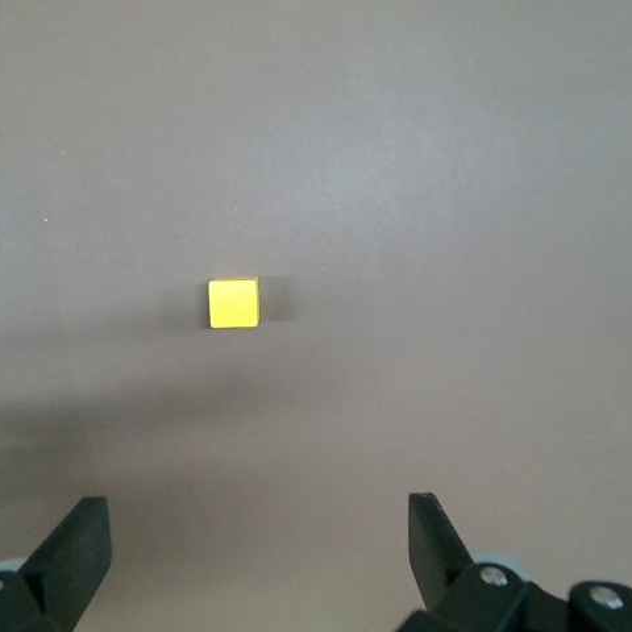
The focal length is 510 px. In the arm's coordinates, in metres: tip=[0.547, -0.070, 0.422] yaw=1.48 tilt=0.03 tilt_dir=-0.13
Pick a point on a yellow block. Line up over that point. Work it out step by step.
Yellow block: at (232, 296)
Where the gripper would land: (280, 315)
Offset right in the image ≈ -0.049 m
Offset up in the image ≈ 0.028 m
Image right, in the arm's axes = (cos(yaw), sin(yaw)) = (cos(1.48), sin(1.48)) = (0.091, 0.996)
Image up, in the arm's axes = (-sin(yaw), cos(yaw)) = (-0.996, 0.091)
Move = offset right × image right + offset up × image up = -0.049 × (0.091, 0.996) + 0.028 × (-0.996, 0.091) = (-0.032, -0.046) m
New position = tip + move = (0.547, -0.070) + (-0.032, -0.046) = (0.515, -0.116) m
Length of the move = √((-0.032)² + (-0.046)²) = 0.056 m
Already lined up (within 0.02 m)? 0.056 ≥ 0.02, so no
